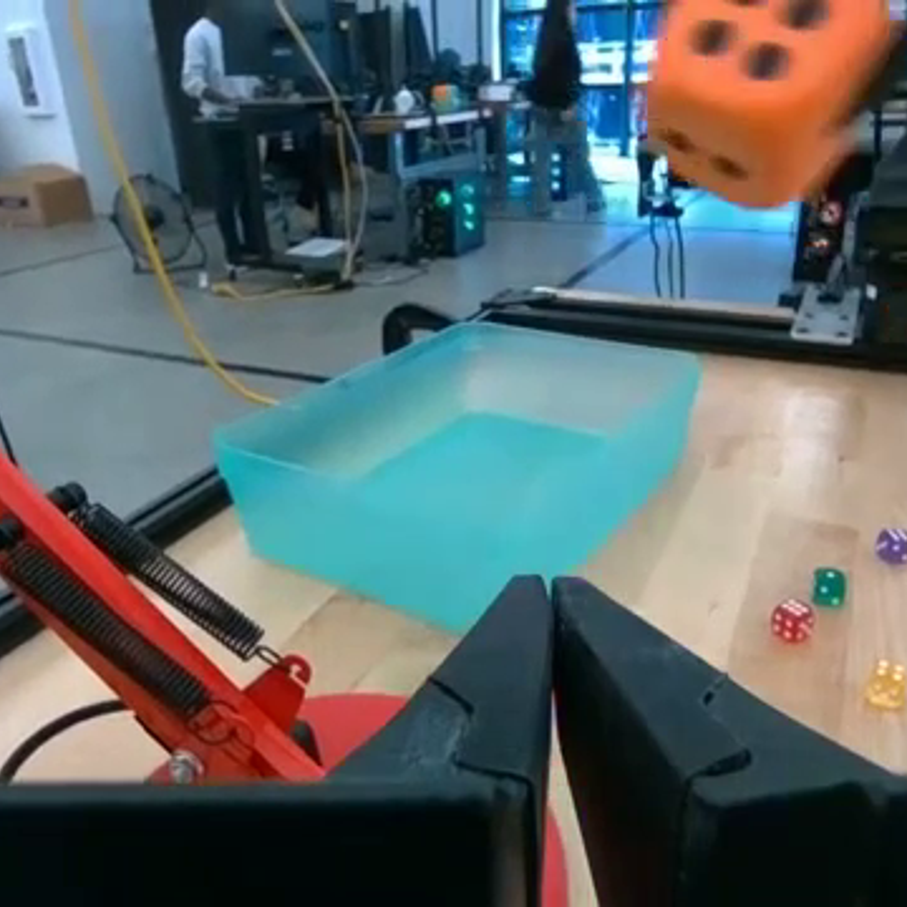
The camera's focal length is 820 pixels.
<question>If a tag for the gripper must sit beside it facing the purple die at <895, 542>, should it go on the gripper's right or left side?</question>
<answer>right</answer>
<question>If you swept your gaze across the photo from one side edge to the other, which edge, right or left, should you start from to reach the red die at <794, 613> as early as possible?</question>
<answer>right</answer>
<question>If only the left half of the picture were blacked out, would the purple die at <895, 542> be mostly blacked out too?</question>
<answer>no</answer>
